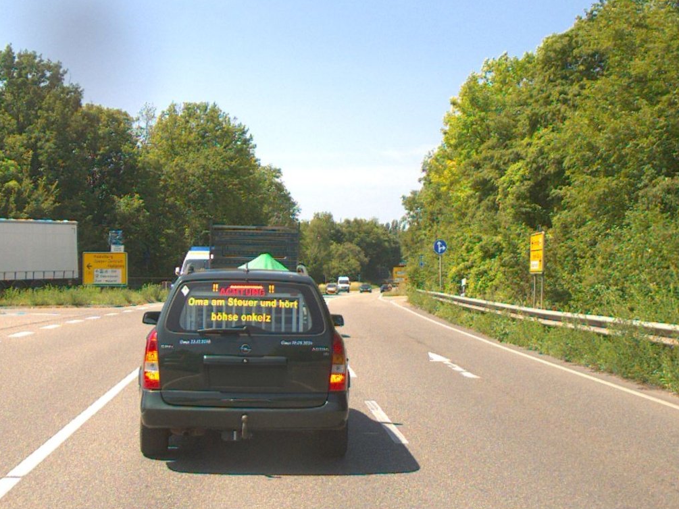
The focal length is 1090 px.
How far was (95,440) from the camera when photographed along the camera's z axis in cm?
908

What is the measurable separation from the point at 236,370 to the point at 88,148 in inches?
2652

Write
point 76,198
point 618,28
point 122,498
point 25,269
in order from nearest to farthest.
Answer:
point 122,498 → point 618,28 → point 25,269 → point 76,198

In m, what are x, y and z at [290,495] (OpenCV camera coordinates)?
(-0.34, 1.56, 7.35)

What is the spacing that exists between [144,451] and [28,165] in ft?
223

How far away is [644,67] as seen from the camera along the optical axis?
82.1 ft

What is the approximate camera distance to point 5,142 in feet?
218

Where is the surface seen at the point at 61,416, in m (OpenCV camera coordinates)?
(-2.71, 1.51, 10.52)

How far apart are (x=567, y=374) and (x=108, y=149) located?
6554cm

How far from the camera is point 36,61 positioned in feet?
240

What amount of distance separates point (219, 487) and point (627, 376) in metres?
9.93

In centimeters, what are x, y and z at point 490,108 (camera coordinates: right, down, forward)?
(740, -687, 5437)

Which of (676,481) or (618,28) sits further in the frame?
(618,28)

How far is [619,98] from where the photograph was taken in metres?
31.0

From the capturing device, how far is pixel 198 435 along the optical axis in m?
8.16

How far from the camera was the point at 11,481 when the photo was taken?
7363 millimetres

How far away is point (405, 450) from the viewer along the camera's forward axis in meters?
9.00

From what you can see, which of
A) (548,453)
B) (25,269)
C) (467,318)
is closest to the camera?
(548,453)

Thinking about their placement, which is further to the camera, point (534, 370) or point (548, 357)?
point (548, 357)

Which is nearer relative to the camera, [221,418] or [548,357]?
[221,418]

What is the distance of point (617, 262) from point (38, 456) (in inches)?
713

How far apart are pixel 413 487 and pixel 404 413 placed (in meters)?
3.71

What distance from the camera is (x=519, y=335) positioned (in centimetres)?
2326
